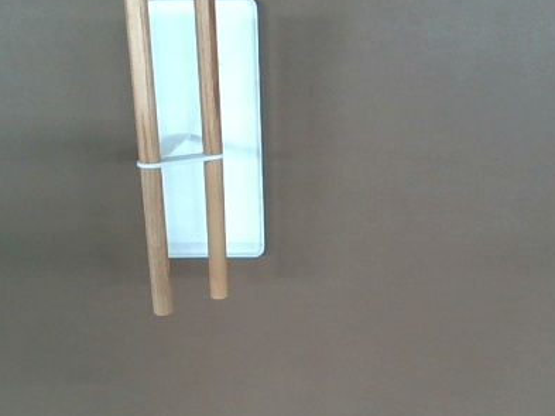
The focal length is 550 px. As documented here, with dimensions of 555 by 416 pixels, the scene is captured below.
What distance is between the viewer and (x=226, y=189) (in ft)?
1.726

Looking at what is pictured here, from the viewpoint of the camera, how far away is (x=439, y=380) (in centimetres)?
58.2

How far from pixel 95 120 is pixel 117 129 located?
0.022 metres

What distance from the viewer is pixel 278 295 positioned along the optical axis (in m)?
0.561

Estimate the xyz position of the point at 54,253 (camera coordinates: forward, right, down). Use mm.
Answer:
(556, -224, 46)

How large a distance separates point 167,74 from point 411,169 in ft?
0.794

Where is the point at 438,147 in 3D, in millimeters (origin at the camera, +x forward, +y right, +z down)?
(514, 152, -57)

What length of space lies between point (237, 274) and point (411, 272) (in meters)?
0.176

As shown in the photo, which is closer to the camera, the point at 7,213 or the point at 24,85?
the point at 24,85

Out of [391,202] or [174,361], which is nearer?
[391,202]

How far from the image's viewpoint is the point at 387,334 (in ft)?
1.866

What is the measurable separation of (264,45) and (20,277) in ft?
1.110

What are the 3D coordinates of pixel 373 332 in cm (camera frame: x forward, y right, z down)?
(56.8, 10.2, 13.1)

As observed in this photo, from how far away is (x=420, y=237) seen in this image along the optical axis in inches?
21.21

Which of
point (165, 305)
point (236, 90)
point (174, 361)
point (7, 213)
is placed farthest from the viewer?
point (174, 361)

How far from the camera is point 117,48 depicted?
50.0 centimetres

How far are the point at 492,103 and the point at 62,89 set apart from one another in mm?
394

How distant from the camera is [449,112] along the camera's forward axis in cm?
50.5

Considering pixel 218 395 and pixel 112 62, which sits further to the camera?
pixel 218 395

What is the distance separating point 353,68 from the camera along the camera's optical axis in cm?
49.7

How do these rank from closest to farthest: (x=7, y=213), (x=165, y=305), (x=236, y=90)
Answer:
(x=165, y=305)
(x=236, y=90)
(x=7, y=213)

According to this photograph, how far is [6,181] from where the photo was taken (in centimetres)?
53.7

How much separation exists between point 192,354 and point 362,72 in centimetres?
33.7
